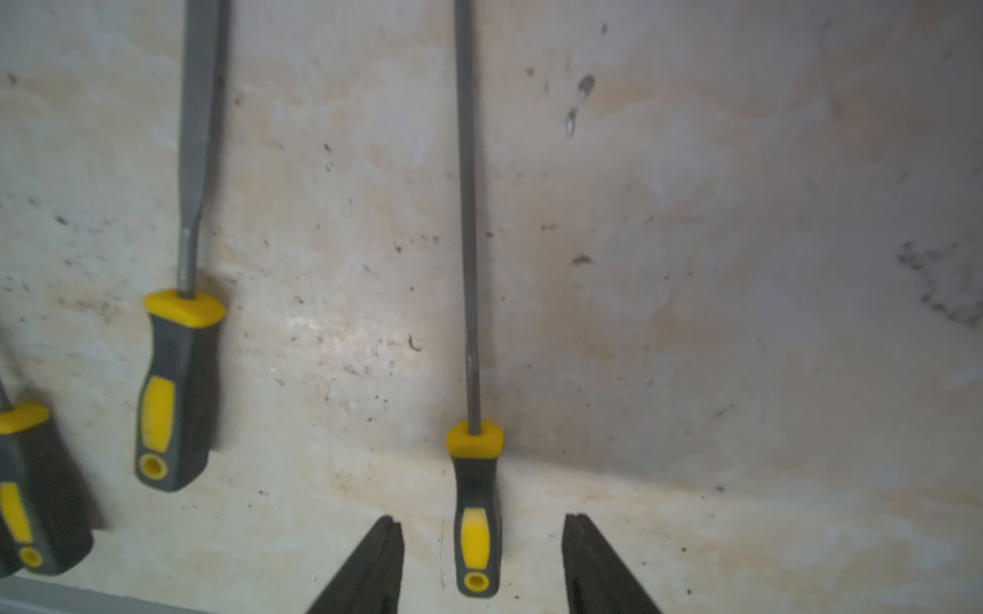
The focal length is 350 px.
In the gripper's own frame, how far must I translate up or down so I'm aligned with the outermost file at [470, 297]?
51 mm up
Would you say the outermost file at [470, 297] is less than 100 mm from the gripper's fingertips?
Yes
